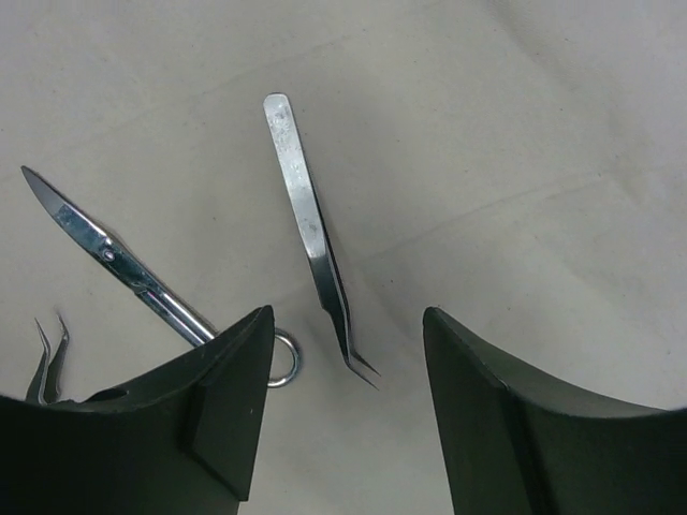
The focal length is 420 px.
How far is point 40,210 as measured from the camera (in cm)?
16.6

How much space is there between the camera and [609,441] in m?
0.047

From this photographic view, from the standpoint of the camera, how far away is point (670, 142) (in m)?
0.155

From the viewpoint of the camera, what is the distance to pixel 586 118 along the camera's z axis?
0.505 feet

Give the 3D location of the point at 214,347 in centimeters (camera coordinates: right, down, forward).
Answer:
(-3.3, 2.0, 10.1)

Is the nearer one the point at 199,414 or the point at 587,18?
the point at 199,414

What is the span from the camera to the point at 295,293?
6.77 inches

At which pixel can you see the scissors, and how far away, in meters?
[119, 263], 0.170 meters

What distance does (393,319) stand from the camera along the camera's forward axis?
0.570 feet

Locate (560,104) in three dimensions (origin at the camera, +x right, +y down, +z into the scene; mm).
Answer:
(76, -58, 153)

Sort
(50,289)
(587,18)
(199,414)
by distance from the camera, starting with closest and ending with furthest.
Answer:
(199,414) → (587,18) → (50,289)

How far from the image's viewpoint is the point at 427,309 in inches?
5.87

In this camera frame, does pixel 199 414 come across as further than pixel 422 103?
No

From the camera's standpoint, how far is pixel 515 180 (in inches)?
6.29

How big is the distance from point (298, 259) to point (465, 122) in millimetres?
82

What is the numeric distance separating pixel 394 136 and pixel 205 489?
0.127 meters

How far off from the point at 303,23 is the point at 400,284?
4.06 inches

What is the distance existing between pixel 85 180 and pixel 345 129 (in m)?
0.103
